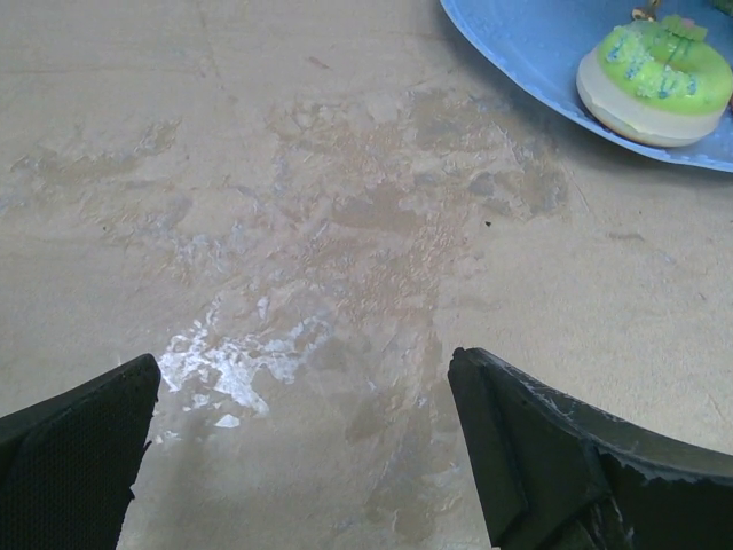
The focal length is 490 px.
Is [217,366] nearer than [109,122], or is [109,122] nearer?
[217,366]

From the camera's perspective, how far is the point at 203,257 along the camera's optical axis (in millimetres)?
201

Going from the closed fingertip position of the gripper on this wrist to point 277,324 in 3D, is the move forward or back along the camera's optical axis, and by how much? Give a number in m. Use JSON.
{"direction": "forward", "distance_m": 0.046}

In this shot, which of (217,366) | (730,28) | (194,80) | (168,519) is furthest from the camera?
(730,28)

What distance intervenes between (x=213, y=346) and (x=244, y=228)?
0.05 m

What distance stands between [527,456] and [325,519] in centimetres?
9.4

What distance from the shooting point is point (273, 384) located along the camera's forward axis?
18.3cm

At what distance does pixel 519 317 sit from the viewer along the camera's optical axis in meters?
0.21

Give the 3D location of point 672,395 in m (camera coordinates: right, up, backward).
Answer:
(0.123, -0.049, -0.203)

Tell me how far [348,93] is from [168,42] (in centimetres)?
9.8

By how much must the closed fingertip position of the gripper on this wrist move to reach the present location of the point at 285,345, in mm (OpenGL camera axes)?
(-15, -1, -43)

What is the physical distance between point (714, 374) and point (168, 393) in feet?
0.72

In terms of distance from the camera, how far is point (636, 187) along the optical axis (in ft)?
0.82

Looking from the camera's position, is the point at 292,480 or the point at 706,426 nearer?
the point at 292,480

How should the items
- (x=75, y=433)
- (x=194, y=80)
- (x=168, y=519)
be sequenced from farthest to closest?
(x=194, y=80)
(x=168, y=519)
(x=75, y=433)

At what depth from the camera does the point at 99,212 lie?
0.668 feet

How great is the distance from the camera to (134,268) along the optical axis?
195mm

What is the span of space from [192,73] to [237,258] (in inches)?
4.27

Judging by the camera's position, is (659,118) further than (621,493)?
Yes

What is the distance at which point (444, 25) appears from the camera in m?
0.28

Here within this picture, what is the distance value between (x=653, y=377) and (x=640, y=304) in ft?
0.11

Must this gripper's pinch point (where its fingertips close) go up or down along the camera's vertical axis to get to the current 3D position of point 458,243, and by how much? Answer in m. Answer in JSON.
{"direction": "up", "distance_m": 0.040}

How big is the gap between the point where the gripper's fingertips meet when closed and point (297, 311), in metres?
0.05

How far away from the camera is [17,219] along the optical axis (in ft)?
0.65

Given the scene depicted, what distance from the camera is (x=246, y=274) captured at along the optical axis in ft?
0.66

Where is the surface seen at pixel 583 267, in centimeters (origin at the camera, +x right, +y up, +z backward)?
(9.6, 0.3, -22.4)

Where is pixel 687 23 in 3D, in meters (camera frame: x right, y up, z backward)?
(0.155, 0.122, -0.247)
